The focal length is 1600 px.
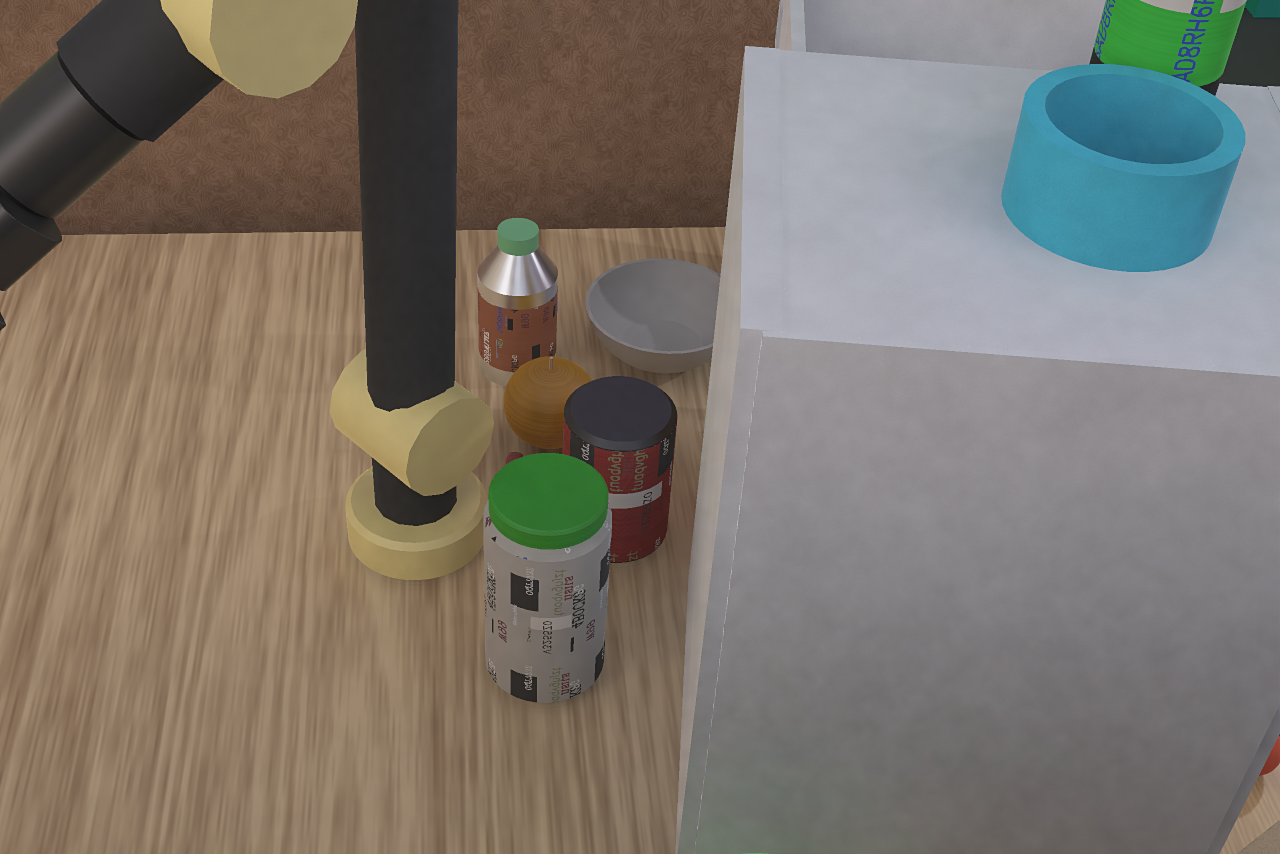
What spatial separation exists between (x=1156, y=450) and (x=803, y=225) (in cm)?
17.7

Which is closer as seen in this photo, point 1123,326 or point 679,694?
point 1123,326

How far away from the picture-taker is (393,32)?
2.719 ft

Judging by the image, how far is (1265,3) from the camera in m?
3.18

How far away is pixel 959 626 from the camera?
2.429ft

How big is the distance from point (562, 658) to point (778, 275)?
1.211ft

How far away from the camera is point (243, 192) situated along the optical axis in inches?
54.89

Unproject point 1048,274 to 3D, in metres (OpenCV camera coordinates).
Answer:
(0.174, -0.065, 0.680)

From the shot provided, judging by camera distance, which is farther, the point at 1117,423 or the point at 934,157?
the point at 934,157

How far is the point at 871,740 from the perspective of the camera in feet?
2.62

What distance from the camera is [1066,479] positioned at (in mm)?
677

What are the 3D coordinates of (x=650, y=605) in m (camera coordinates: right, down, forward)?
(0.007, 0.118, 1.057)

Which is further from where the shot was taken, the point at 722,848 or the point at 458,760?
the point at 458,760

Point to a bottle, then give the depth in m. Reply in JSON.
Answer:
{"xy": [516, 302], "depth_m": 1.167}

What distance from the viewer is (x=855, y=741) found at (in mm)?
800

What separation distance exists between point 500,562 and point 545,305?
0.31 m

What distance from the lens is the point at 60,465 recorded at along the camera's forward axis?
1128mm

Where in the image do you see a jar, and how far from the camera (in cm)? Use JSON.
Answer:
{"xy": [546, 576], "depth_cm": 91.0}

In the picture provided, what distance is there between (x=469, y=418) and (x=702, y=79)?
1.612 feet
